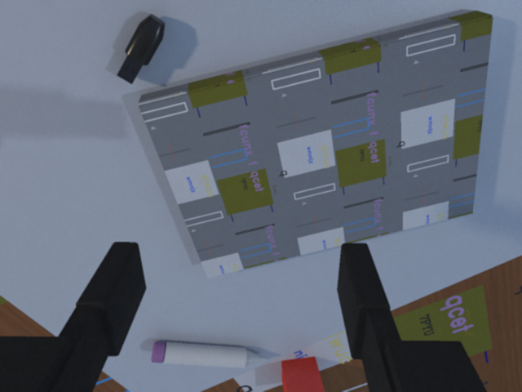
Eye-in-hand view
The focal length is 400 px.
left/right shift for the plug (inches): left: 2.0
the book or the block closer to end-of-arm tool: book
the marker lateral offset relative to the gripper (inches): left: 1.6
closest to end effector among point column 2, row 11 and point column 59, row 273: point column 2, row 11
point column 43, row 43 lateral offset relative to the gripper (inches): left: 3.9
